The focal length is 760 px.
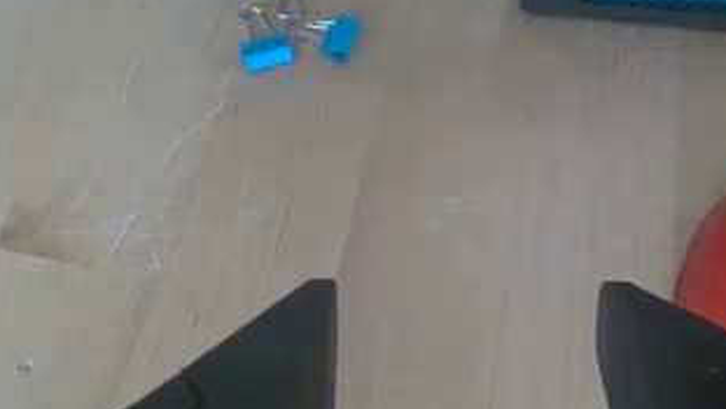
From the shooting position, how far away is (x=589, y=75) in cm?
24.8

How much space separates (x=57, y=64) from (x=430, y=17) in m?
0.12

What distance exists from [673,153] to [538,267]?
0.06 meters

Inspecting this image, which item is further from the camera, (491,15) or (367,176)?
(491,15)

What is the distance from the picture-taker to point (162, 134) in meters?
0.23

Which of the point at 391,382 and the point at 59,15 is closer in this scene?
the point at 391,382

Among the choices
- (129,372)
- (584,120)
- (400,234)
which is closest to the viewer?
(129,372)

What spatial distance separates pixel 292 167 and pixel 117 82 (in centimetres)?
6.3

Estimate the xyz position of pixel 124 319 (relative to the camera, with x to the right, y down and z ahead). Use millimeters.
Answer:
(-63, 30, 204)

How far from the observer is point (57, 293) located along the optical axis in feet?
0.68

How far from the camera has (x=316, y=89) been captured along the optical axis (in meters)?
0.24

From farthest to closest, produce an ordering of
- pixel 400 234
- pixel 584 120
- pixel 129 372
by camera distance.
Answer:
pixel 584 120 → pixel 400 234 → pixel 129 372

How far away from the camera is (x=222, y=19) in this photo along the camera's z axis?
0.25m

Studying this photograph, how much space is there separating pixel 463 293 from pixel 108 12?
0.15m

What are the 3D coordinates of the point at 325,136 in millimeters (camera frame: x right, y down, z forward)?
(-11, -21, 233)

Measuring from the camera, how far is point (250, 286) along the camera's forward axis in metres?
0.21

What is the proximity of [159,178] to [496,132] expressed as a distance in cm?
10.2

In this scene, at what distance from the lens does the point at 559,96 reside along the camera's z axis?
24.4 cm

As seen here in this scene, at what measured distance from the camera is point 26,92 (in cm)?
23.7

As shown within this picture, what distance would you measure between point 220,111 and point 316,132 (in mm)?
30

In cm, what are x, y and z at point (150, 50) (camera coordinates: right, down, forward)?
(-6.8, -4.9, 24.7)

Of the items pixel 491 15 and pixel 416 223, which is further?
pixel 491 15

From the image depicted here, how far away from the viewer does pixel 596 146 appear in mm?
235
